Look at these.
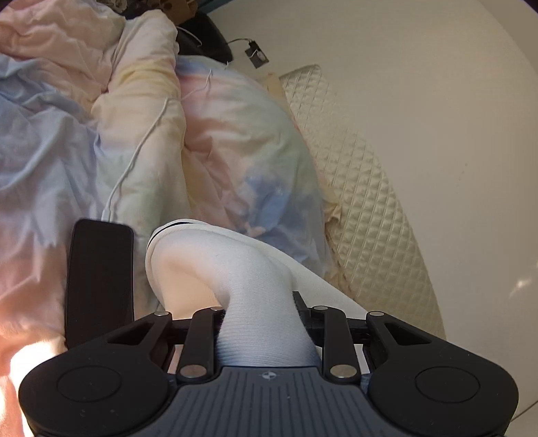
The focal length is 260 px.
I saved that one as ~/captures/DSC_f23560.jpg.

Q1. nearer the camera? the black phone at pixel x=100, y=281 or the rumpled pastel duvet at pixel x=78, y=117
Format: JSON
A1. {"answer": "black phone"}

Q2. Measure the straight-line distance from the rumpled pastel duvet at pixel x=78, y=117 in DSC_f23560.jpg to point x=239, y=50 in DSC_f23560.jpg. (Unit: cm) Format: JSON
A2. {"answer_cm": 136.6}

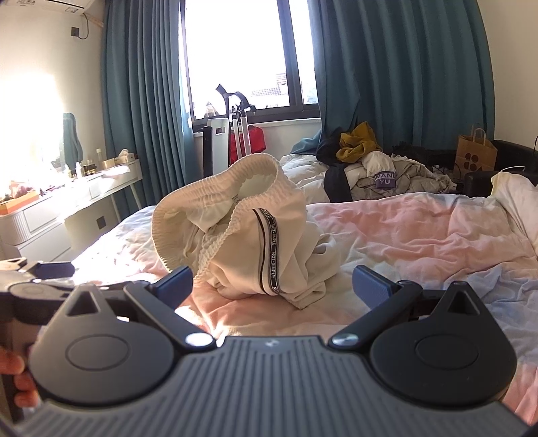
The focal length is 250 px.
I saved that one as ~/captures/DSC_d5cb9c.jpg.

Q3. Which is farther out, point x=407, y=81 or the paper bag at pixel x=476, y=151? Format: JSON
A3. {"answer": "point x=407, y=81"}

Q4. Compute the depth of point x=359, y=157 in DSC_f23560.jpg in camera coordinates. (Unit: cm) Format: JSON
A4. {"answer_cm": 101.8}

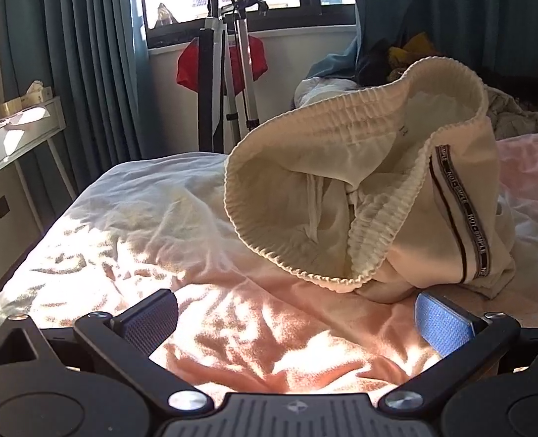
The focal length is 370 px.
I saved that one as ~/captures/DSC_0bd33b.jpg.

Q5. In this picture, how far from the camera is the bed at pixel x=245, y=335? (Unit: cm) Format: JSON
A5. {"answer_cm": 33.0}

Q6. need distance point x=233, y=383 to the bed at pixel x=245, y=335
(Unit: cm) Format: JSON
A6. {"answer_cm": 5.2}

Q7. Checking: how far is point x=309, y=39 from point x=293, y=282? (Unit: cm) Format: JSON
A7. {"answer_cm": 144.3}

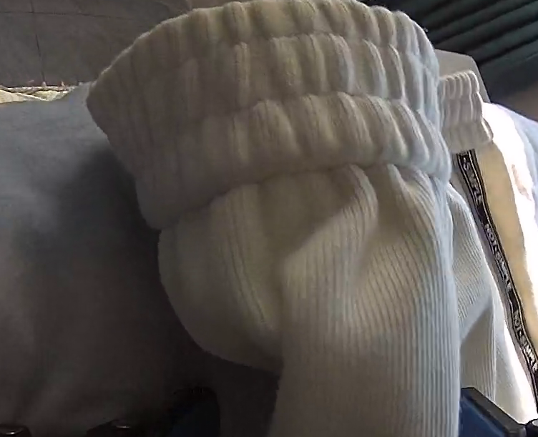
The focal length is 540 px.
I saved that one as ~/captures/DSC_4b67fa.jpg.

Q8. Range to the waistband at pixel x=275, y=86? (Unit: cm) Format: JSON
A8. {"answer_cm": 10.5}

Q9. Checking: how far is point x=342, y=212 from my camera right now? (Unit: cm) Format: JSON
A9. {"answer_cm": 10.1}

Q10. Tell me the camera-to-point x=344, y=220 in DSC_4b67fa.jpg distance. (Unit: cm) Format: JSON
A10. {"answer_cm": 10.0}

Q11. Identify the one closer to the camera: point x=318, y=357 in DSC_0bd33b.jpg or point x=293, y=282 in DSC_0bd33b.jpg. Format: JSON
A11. {"answer": "point x=318, y=357 in DSC_0bd33b.jpg"}

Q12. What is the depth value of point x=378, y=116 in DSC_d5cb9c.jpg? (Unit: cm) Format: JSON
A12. {"answer_cm": 147.9}

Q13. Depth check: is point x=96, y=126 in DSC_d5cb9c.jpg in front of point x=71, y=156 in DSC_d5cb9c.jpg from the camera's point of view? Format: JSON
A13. {"answer": false}

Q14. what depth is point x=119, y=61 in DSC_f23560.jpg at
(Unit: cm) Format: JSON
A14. {"answer_cm": 40.9}

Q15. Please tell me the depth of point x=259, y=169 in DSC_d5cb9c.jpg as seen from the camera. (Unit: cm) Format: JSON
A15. {"answer_cm": 39.8}

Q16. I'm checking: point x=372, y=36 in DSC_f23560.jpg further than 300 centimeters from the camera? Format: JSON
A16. {"answer": false}

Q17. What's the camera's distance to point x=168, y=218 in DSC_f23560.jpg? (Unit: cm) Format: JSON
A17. {"answer_cm": 32.8}

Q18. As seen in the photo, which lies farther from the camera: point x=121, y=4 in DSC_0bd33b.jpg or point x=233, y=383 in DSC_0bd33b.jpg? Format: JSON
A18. {"answer": "point x=121, y=4 in DSC_0bd33b.jpg"}

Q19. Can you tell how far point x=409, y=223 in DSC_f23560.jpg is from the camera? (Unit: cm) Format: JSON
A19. {"answer_cm": 101.5}

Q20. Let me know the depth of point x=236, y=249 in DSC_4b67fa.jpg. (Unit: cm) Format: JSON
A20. {"answer_cm": 10.2}

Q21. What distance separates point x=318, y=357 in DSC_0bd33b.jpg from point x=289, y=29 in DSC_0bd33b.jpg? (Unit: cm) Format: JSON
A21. {"answer_cm": 155.8}

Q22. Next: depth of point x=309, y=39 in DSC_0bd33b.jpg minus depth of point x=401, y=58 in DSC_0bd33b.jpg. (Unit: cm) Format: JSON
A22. {"answer_cm": 32.6}

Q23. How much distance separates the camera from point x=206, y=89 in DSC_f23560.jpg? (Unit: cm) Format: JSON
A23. {"answer_cm": 57.7}

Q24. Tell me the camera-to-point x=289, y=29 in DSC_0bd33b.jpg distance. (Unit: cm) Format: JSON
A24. {"answer_cm": 152.2}

